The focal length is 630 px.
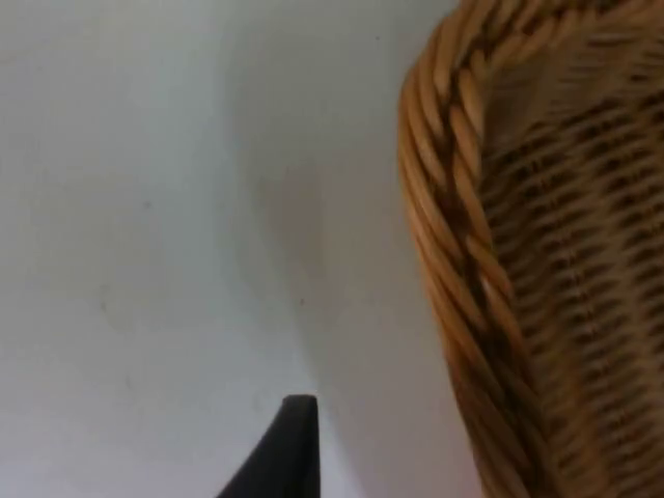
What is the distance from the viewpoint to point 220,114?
168 millimetres

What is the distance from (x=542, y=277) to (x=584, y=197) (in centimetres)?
2.7

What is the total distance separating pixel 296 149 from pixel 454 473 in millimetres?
103

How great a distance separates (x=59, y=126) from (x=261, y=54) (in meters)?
0.054

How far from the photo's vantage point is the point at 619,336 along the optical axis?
19.0 centimetres

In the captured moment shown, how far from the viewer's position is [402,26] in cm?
18.2

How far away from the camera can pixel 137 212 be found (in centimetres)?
16.2

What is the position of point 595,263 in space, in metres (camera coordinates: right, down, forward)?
(0.076, 0.001, 0.188)

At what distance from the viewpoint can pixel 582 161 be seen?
18.6 cm

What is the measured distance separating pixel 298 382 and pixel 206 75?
3.34 inches

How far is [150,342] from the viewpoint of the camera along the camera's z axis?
0.162 meters

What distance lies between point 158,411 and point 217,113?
0.256 feet

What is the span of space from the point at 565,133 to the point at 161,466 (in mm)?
143

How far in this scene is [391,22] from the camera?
0.594ft

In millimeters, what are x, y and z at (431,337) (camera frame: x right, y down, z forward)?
(27, 22, 184)

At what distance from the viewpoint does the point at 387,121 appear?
0.594 feet

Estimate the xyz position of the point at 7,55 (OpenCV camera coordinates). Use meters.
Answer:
(-0.078, -0.049, 0.152)

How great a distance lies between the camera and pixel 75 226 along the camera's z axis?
15.8cm
